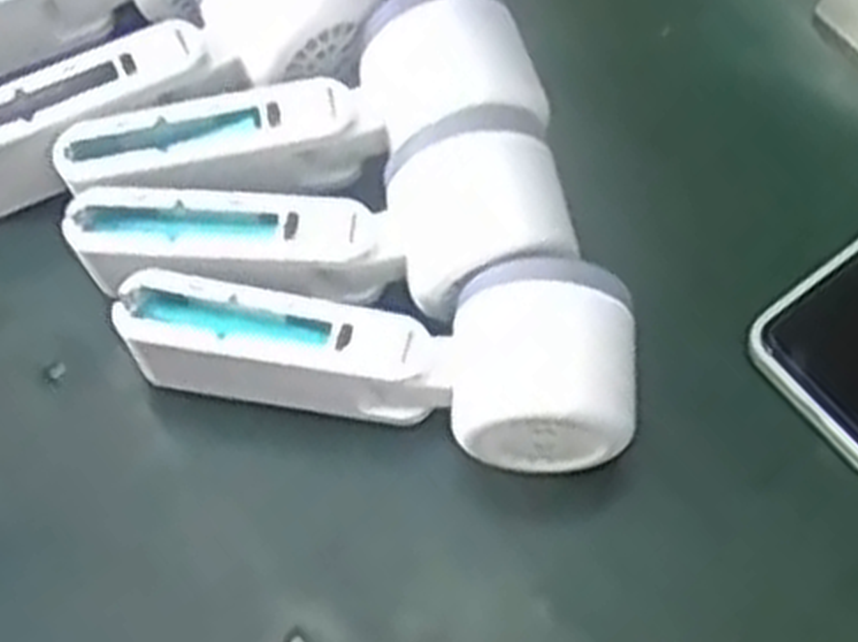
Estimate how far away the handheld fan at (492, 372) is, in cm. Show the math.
Edges: (128, 353), (635, 353)
True size ≈ 16.5 cm
Size in the image = 635 − 128 = 507 px
Focal length ≈ 1310 px
Depth = focal length × true size ÷ size in the image = 1310 × 16.5 ÷ 507 = 42.6 cm
